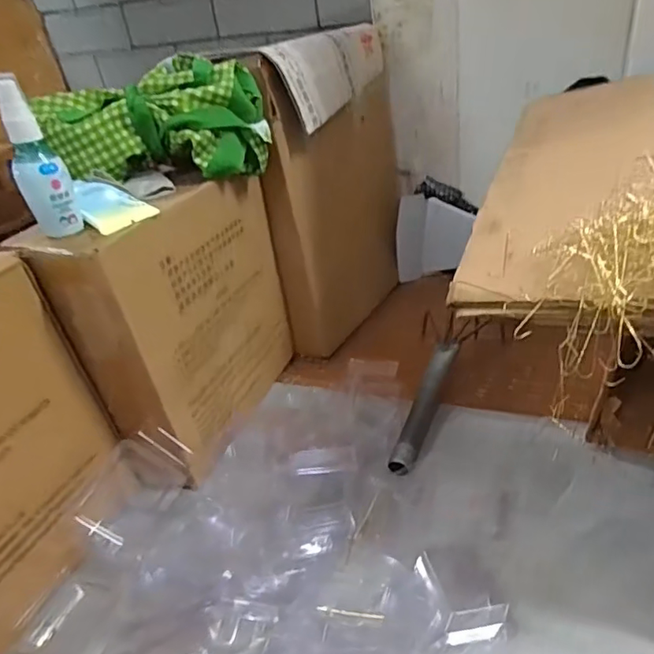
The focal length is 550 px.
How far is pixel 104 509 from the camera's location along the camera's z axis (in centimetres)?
56.1

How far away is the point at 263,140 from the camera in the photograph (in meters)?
0.63

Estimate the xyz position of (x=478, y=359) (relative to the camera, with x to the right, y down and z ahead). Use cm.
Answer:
(20.9, 4.6, 73.6)

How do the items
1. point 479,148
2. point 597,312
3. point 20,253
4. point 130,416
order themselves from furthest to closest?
point 479,148 → point 130,416 → point 20,253 → point 597,312

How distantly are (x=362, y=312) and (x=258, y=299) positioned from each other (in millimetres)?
217

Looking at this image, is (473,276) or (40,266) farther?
(40,266)

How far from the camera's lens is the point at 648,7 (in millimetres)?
650

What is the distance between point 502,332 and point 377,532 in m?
0.39

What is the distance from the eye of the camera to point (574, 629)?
392 millimetres

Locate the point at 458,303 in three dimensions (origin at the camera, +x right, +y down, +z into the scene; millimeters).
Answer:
(108, -18, 441)

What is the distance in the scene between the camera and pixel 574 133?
55.2 centimetres

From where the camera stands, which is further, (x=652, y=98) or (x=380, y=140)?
(x=380, y=140)

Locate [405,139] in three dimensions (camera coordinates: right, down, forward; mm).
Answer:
(140, -318, 987)

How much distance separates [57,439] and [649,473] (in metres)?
0.57

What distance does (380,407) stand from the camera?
63.1 centimetres

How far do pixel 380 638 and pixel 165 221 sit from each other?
1.358 feet

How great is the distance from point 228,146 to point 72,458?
1.147 feet

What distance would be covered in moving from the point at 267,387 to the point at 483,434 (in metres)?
0.29

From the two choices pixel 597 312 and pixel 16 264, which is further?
pixel 16 264

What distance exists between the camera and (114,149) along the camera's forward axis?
1.980 feet

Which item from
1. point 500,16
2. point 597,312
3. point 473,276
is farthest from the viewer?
point 500,16

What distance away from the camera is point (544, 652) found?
38.0cm

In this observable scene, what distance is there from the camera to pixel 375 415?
2.026ft
